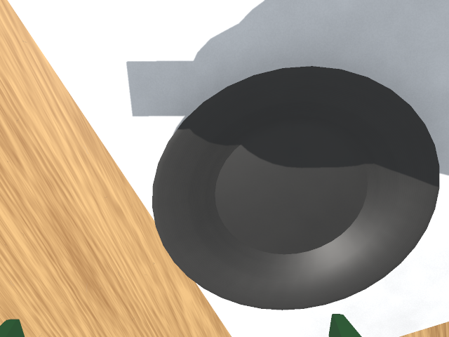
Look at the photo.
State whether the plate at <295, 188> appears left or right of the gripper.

right

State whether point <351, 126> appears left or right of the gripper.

right

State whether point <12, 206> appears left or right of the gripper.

left

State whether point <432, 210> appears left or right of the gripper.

right

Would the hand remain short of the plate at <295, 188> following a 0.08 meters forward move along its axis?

yep

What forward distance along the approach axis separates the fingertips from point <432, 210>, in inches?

5.1 inches

